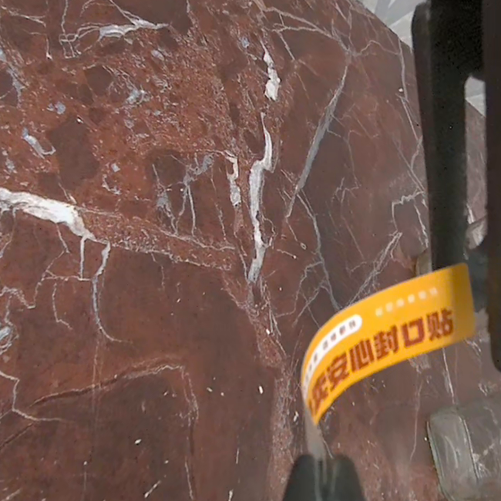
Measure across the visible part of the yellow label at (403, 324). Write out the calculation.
Physical size ≈ 4.6 cm
Edges: (301, 382), (470, 287)
Size in pixels = √((470 - 301)² + (382 - 287)²) = 194 px
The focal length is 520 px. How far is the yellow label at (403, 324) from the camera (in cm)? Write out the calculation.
Depth = focal length · physical size / size in pixels = 520 · 4.6 / 194 = 12.3 cm
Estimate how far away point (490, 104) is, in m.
0.10
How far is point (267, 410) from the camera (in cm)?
27.1
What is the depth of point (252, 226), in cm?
32.1
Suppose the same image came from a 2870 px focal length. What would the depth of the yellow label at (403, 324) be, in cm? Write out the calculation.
Depth = focal length · physical size / size in pixels = 2870 · 4.6 / 194 = 68.1 cm
